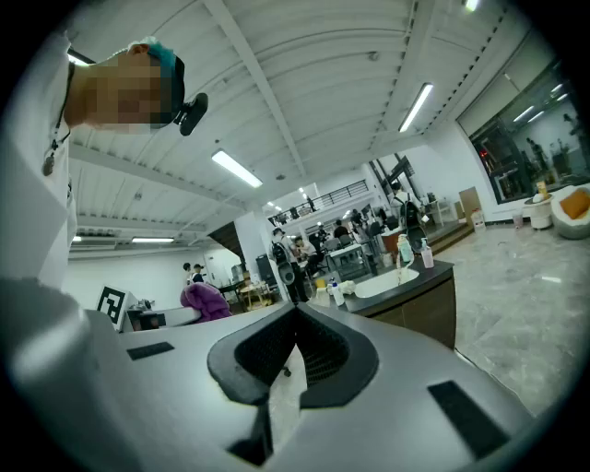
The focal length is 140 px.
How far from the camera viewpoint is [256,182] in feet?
7.923

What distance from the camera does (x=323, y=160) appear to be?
3.027 metres

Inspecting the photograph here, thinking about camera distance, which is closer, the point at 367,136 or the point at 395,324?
the point at 395,324

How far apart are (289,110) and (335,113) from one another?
0.773m

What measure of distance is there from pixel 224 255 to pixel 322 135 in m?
4.468

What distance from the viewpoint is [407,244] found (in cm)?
92.0

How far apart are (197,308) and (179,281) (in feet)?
16.429

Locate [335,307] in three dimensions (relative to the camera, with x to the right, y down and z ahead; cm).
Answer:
(23.9, 43.7, 77.4)

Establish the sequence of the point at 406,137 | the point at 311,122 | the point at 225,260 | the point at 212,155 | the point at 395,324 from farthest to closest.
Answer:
the point at 225,260 → the point at 406,137 → the point at 311,122 → the point at 212,155 → the point at 395,324

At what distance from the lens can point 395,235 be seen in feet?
8.746

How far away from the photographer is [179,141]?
1.242 m

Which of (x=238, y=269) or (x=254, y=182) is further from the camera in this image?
(x=238, y=269)

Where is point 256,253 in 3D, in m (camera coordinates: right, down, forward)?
(-1.133, 0.538, 3.950)

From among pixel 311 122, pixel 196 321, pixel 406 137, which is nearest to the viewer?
pixel 196 321

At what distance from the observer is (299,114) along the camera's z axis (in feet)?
5.253

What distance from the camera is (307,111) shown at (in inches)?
61.75

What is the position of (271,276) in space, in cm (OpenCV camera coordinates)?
(-69.0, 116.1, 386.0)

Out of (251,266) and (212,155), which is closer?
(212,155)

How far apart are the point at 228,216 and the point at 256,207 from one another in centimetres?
97.2

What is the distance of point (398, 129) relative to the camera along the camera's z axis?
75.91 inches

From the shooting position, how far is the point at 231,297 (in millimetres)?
3577

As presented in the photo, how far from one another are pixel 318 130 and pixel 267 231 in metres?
2.584

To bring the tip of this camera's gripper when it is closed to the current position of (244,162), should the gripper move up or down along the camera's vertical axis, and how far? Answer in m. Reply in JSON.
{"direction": "up", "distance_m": 1.345}

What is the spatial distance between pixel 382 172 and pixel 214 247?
24.932 ft

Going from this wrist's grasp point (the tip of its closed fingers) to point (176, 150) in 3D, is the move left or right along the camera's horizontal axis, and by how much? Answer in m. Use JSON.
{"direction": "left", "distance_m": 1.580}

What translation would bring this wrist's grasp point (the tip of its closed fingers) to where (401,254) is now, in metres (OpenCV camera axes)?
(0.883, 0.107, 0.880)

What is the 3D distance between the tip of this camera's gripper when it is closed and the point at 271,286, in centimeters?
400.7
